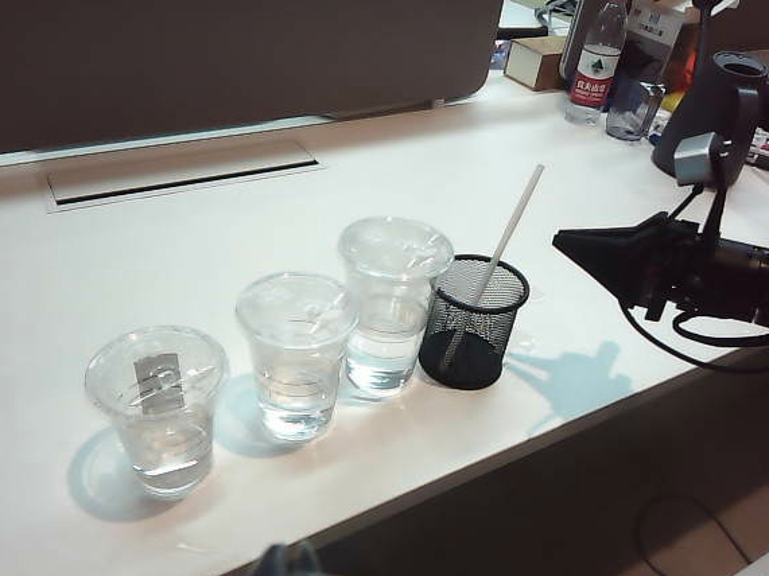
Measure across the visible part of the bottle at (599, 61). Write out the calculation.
True size ≈ 6.3 cm
Edges: (581, 56), (616, 66)
Size in pixels = √((616 − 581)² + (66 − 56)²) = 36 px
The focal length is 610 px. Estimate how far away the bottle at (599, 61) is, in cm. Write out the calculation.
Distance = focal length × true size ÷ size in pixels = 610 × 6.3 ÷ 36 = 106.8 cm
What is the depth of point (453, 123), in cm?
111.6
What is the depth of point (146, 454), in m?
0.438
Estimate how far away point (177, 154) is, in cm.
93.5
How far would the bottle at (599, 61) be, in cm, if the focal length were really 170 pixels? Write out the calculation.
Distance = focal length × true size ÷ size in pixels = 170 × 6.3 ÷ 36 = 29.8 cm
